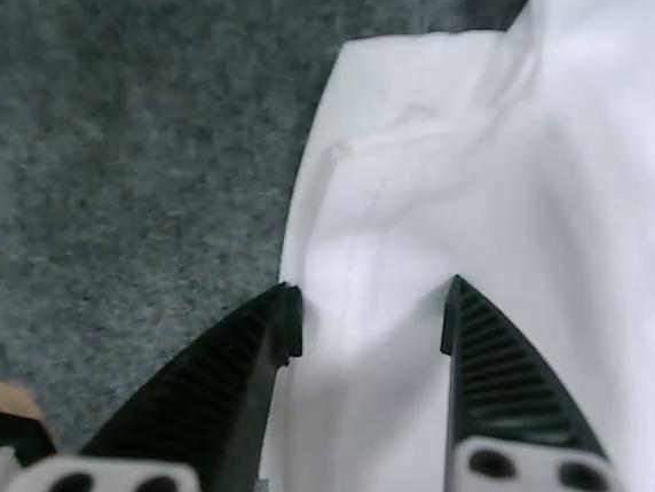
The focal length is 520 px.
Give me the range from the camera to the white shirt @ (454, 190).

Estimated at 112 millimeters.

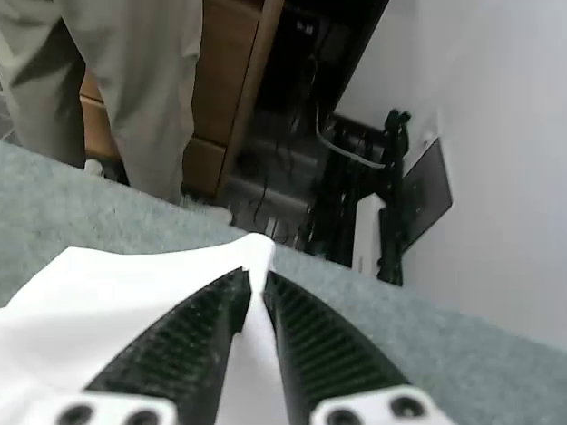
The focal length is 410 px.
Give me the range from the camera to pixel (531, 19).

Estimated at 774 millimeters.

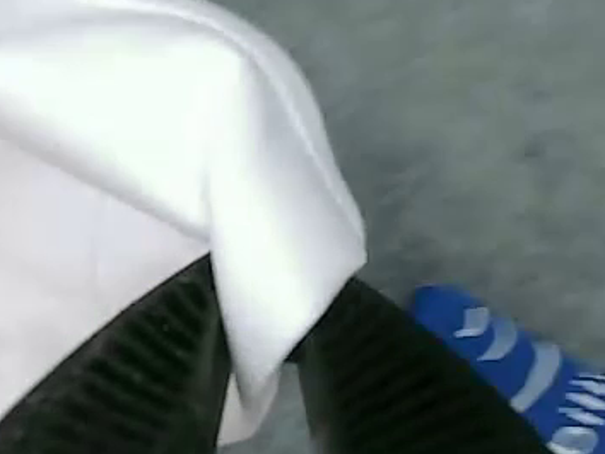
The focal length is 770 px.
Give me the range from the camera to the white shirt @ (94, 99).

Estimated at 141 millimeters.

